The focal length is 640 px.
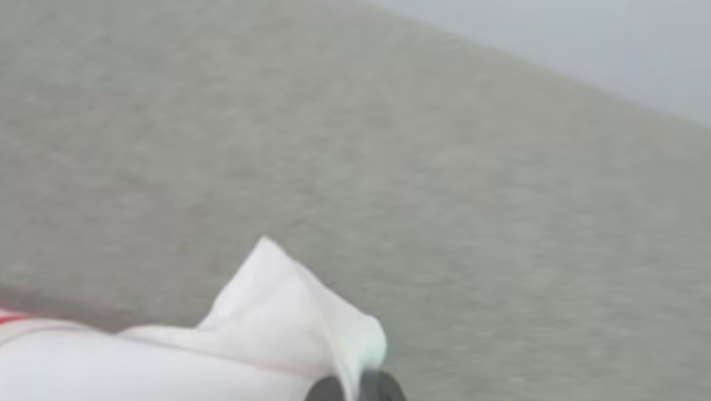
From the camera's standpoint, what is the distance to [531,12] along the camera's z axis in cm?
39.4

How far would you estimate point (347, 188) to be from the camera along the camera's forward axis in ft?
0.684

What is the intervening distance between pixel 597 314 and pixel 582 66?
0.830 ft

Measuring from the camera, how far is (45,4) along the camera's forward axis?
9.20 inches

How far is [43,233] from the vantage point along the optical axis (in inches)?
7.01

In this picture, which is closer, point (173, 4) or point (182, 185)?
point (182, 185)

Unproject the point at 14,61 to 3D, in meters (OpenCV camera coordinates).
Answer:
(-0.114, -0.046, 0.214)

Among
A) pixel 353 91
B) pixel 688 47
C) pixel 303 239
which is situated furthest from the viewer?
pixel 688 47

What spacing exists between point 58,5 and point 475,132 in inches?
6.20

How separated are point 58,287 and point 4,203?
0.033 meters

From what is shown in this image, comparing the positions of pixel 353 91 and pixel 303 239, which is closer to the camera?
pixel 303 239

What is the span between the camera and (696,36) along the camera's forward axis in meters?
0.378

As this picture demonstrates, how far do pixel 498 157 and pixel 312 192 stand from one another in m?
0.071

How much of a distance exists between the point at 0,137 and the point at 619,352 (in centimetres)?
20.1

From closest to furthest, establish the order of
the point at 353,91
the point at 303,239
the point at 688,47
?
1. the point at 303,239
2. the point at 353,91
3. the point at 688,47

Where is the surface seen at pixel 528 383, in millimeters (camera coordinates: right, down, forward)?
(50, 53, 180)

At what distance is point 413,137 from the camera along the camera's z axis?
0.229 meters

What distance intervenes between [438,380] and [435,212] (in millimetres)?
58

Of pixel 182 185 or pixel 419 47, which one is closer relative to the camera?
pixel 182 185

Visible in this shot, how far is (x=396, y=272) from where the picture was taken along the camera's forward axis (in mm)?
193

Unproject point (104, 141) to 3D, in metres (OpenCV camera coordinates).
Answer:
(-0.079, -0.018, 0.201)

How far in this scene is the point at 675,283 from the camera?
8.39 inches

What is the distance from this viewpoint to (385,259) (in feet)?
0.639
